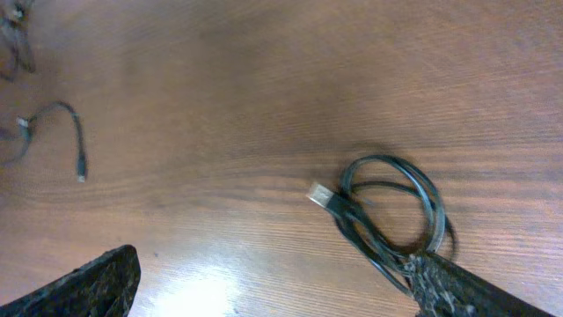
The point at (522, 43) has a depth from the camera of 6 inches.
The camera's distance to the point at (384, 17) is greater than its distance to the point at (469, 265) by 1 inch.
The camera depth at the point at (139, 64) is 13 inches.
From the lens, the point at (506, 166) is about 6 inches away.
The distance separating the point at (522, 43) and the point at (475, 203) is roughly 4 inches.
